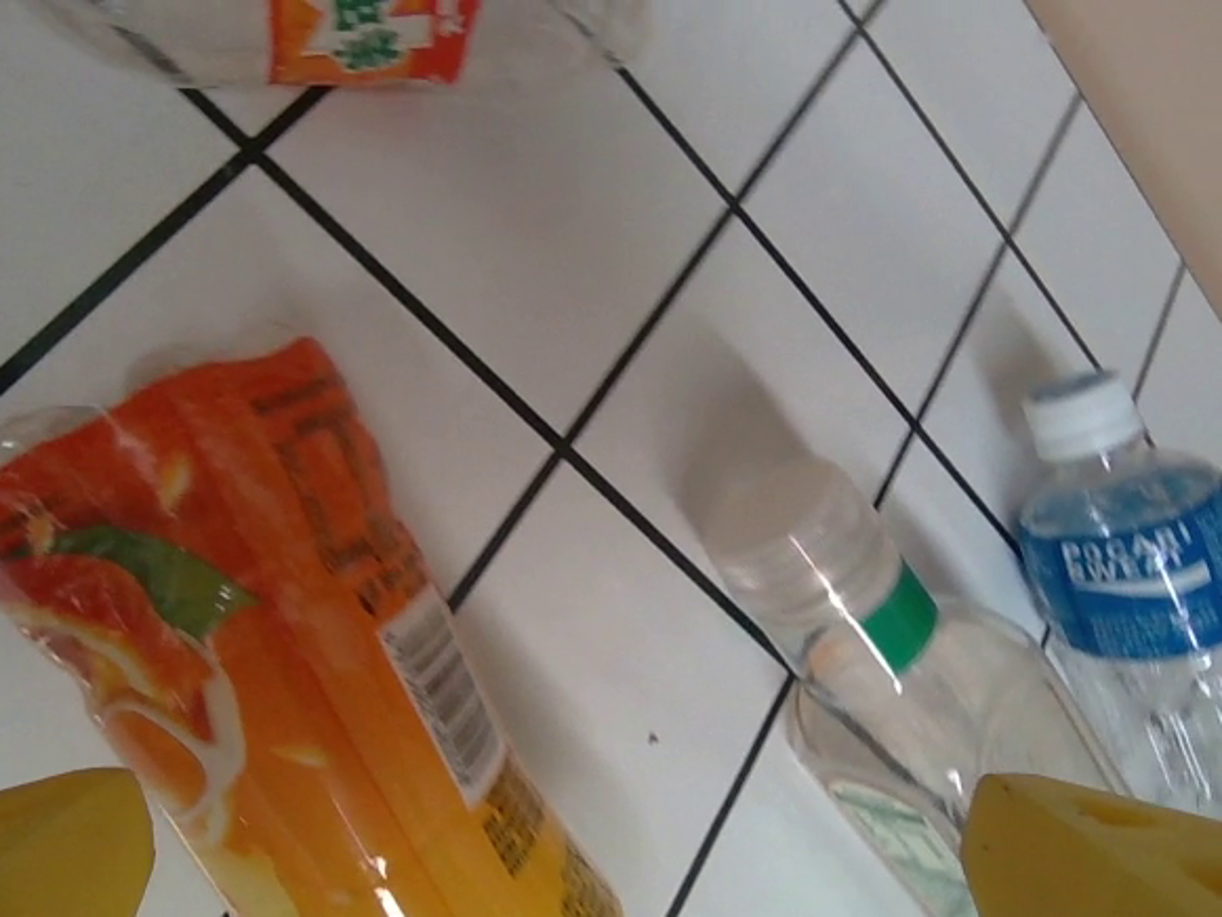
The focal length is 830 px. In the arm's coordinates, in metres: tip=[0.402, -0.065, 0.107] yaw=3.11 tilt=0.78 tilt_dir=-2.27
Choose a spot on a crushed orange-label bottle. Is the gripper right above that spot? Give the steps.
Crushed orange-label bottle: at (205, 552)
Spot straight below the gripper: (422, 759)
Gap right in the picture ≈ -0.033 m
Gap up in the picture ≈ 0.030 m
Picture right, in the arm's axes = (cos(yaw), sin(yaw)) = (cos(3.11), sin(3.11)) = (-1.000, 0.032)
Picture up, in the arm's axes = (-sin(yaw), cos(yaw)) = (-0.032, -1.000)
Move = gap right × picture right + gap up × picture up = -0.033 × (-1.000, 0.032) + 0.030 × (-0.032, -1.000) = (0.032, -0.031) m
Target = tip + move = (0.402, -0.065) + (0.032, -0.031) = (0.434, -0.096) m
Length of the move = √(0.032² + (-0.031)²) = 0.045 m
Lined up (within 0.02 m)? 0.045 ≥ 0.02, so no
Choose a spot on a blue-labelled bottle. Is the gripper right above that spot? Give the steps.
Blue-labelled bottle: at (1122, 520)
Spot straight below the gripper: (422, 759)
Gap right in the picture ≈ 0.238 m
Gap up in the picture ≈ 0.051 m
Picture right, in the arm's axes = (cos(yaw), sin(yaw)) = (cos(3.11), sin(3.11)) = (-1.000, 0.032)
Picture up, in the arm's axes = (-sin(yaw), cos(yaw)) = (-0.032, -1.000)
Move = gap right × picture right + gap up × picture up = 0.238 × (-1.000, 0.032) + 0.051 × (-0.032, -1.000) = (-0.240, -0.043) m
Target = tip + move = (0.402, -0.065) + (-0.240, -0.043) = (0.162, -0.108) m
Length of the move = √((-0.240)² + (-0.043)²) = 0.244 m
Lined up (within 0.02 m)? 0.244 ≥ 0.02, so no
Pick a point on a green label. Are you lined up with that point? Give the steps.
Green label: at (901, 625)
Spot straight below the gripper: (422, 759)
Gap right in the picture ≈ 0.125 m
Gap up in the picture ≈ 0.019 m
Picture right, in the arm's axes = (cos(yaw), sin(yaw)) = (cos(3.11), sin(3.11)) = (-1.000, 0.032)
Picture up, in the arm's axes = (-sin(yaw), cos(yaw)) = (-0.032, -1.000)
Move = gap right × picture right + gap up × picture up = 0.125 × (-1.000, 0.032) + 0.019 × (-0.032, -1.000) = (-0.126, -0.015) m
Target = tip + move = (0.402, -0.065) + (-0.126, -0.015) = (0.276, -0.080) m
Length of the move = √((-0.126)² + (-0.015)²) = 0.127 m
Lined up (within 0.02 m)? 0.127 ≥ 0.02, so no
